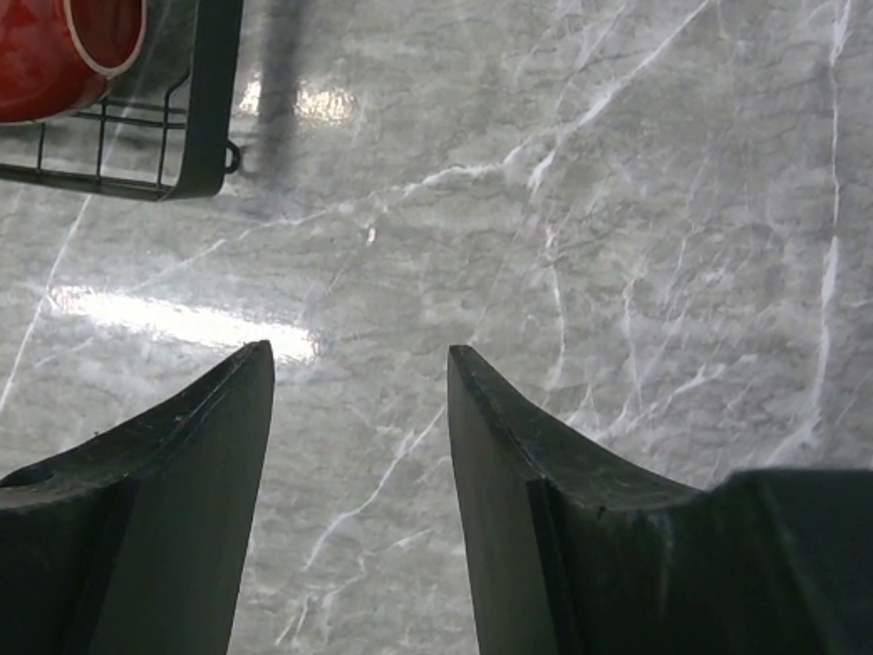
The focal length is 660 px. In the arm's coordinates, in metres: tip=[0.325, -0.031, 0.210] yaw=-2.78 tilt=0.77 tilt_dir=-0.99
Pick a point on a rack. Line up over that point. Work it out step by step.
Rack: pixel (153, 144)
Going straight down, the gripper lands at: (451, 263)
Offset right in the image ≈ -0.166 m
Offset up in the image ≈ 0.063 m
Image right, in the arm's axes = (cos(yaw), sin(yaw)) = (cos(-2.78), sin(-2.78)) = (-0.935, -0.354)
Image up, in the arm's axes = (-sin(yaw), cos(yaw)) = (0.354, -0.935)
Move = offset right × image right + offset up × image up = -0.166 × (-0.935, -0.354) + 0.063 × (0.354, -0.935) = (0.178, 0.000) m
New position = tip + move = (0.325, -0.031) + (0.178, 0.000) = (0.503, -0.031) m
Distance to move = √(0.178² + 0.000²) = 0.178 m
Lined up before the move (within 0.02 m)? 0.178 ≥ 0.02, so no
